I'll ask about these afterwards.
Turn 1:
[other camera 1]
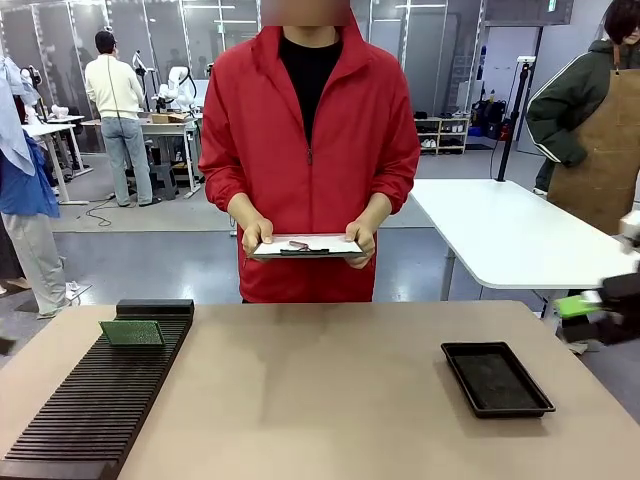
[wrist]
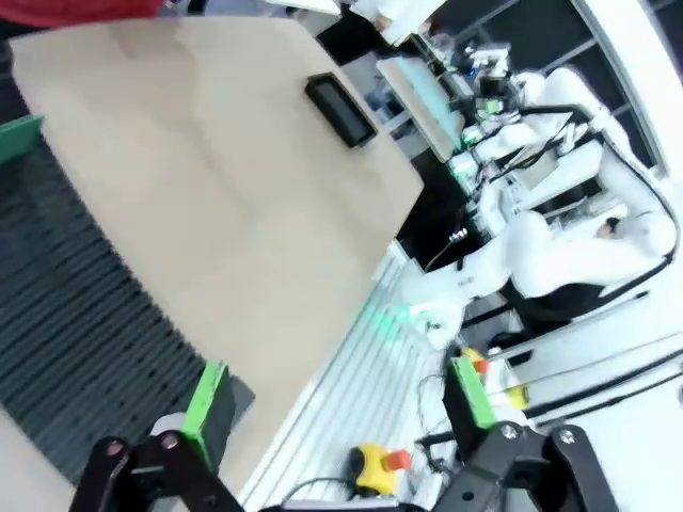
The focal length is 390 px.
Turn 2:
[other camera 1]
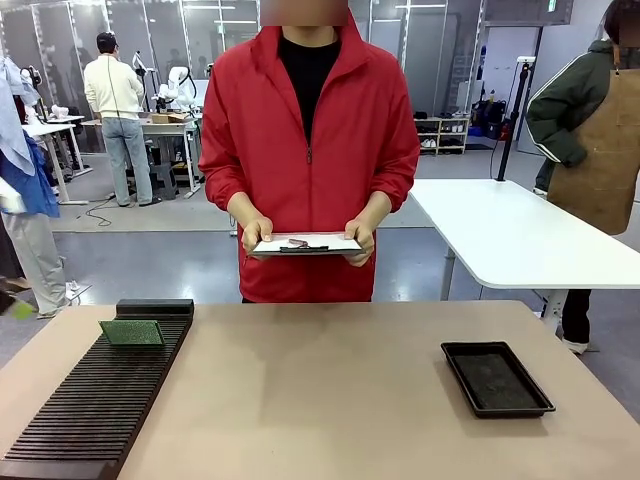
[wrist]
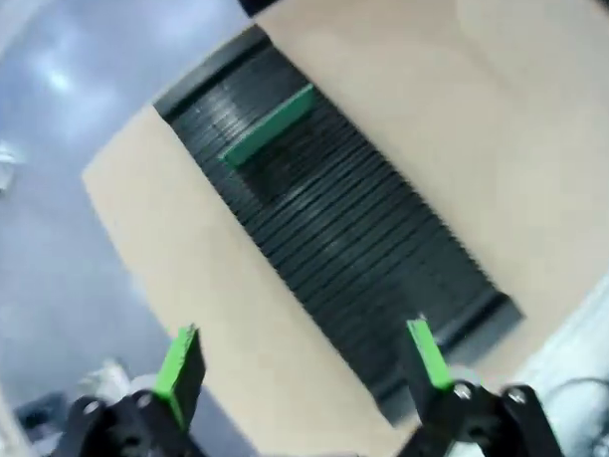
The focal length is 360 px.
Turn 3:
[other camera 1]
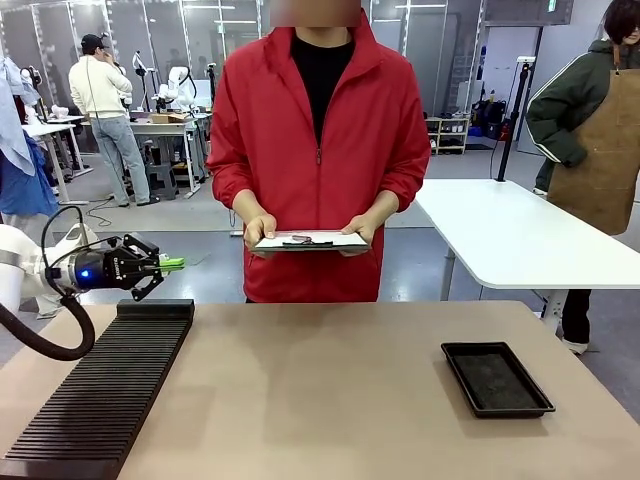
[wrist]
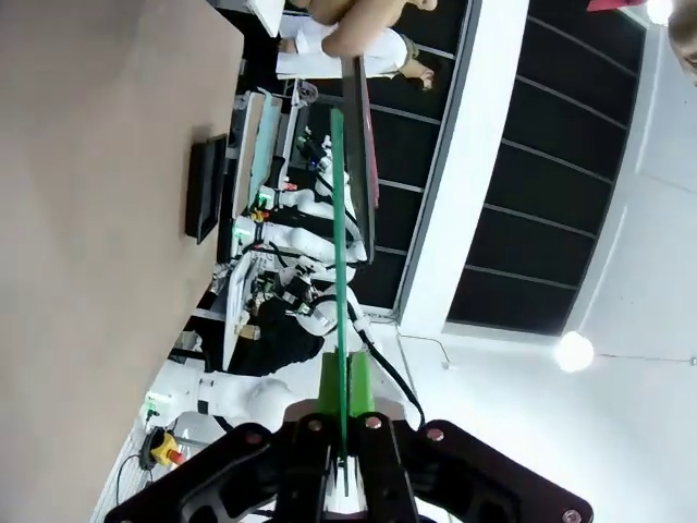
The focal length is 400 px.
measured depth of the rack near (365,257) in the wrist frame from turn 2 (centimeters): 37.4
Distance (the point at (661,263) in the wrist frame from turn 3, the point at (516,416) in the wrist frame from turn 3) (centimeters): 272.6
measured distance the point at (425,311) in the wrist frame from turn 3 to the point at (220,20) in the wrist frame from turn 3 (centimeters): 507.7
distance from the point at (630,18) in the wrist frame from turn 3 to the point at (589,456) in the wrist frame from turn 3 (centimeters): 586.5
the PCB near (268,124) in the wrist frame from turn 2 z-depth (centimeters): 37.5
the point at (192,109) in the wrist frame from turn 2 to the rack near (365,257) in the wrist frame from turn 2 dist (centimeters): 28.7
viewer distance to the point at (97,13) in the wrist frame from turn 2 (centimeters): 174.2
